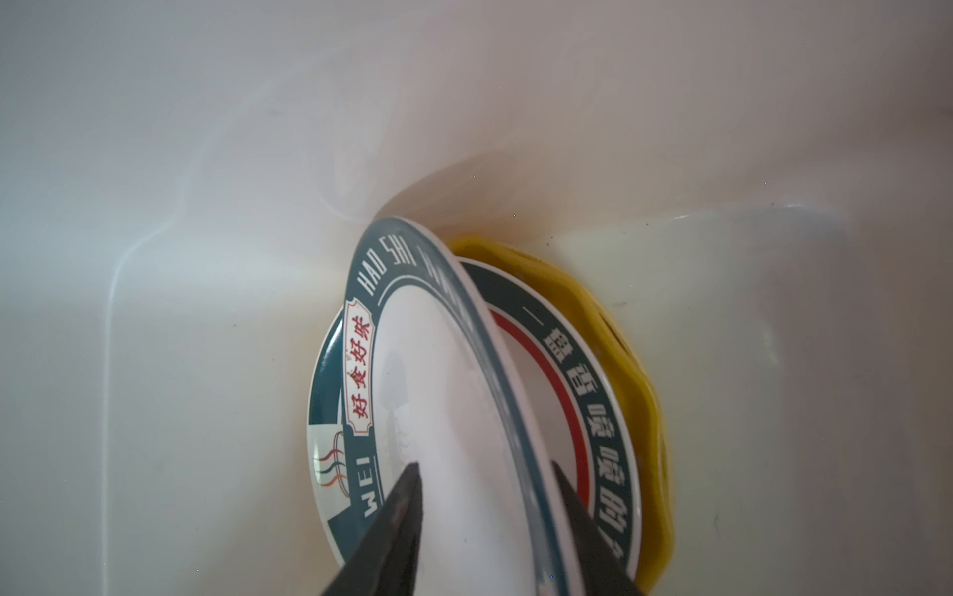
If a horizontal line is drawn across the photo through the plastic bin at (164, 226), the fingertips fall below it.
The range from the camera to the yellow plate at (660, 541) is 12.3 centimeters.
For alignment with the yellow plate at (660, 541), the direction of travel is right.
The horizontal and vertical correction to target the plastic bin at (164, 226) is 11.7 centimeters to the left and 5.3 centimeters up.
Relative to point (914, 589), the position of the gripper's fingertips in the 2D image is higher.
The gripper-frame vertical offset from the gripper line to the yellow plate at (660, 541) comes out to 4.4 centimeters down.
